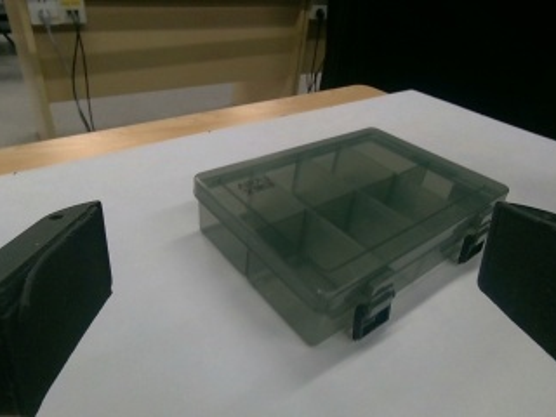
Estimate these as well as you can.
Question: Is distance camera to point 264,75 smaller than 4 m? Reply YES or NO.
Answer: YES.

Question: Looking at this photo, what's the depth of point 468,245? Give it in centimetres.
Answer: 27.7 cm.

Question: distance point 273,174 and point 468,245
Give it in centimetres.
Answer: 14.9 cm.

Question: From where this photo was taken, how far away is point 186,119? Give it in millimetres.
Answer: 511 mm.

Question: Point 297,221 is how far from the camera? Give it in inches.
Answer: 9.4 in.

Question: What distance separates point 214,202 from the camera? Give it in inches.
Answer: 9.8 in.

